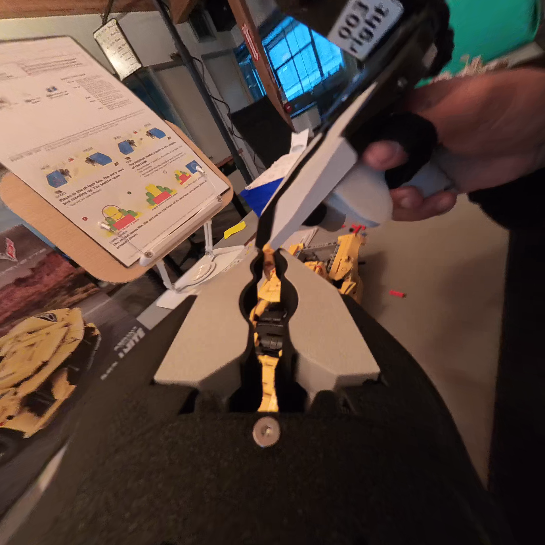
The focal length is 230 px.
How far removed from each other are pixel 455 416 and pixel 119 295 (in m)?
3.81

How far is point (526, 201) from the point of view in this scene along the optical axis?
0.17 m

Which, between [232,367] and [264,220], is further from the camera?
[264,220]

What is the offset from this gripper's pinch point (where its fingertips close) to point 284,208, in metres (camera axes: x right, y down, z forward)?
(0.007, -0.020, -0.028)

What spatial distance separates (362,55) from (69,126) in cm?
49.8

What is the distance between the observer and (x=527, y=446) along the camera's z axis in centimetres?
12.3

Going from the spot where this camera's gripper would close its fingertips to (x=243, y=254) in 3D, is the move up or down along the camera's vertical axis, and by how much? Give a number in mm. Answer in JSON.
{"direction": "up", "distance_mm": 28}

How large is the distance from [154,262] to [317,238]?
0.30 meters

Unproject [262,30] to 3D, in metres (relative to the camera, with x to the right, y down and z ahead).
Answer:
(-0.197, -4.884, 4.610)

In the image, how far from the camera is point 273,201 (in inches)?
6.03

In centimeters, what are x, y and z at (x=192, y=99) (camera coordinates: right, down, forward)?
(-147.1, -315.8, 418.0)

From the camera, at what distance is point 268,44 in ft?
16.25

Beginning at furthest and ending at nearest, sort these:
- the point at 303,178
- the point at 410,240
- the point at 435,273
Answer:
1. the point at 410,240
2. the point at 435,273
3. the point at 303,178

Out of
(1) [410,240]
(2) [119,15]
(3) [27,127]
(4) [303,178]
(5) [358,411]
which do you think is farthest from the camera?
(2) [119,15]

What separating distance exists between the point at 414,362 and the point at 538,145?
0.553ft

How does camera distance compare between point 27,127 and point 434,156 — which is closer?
point 434,156

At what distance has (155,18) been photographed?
12.138 feet

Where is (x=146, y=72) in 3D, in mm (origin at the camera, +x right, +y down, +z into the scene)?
(-2006, -3182, 3644)

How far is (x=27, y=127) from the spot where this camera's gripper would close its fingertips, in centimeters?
51.1

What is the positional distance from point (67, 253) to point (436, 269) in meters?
0.51

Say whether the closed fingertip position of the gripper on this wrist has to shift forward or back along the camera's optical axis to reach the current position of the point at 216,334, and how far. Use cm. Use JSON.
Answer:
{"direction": "back", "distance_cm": 7.6}

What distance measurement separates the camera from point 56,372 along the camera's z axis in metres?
0.33

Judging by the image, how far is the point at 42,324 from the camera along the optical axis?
0.32m

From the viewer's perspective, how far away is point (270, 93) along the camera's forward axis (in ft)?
12.66

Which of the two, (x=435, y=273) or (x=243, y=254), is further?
(x=243, y=254)

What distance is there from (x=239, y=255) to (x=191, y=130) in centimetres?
465.2

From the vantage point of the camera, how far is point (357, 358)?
70 millimetres
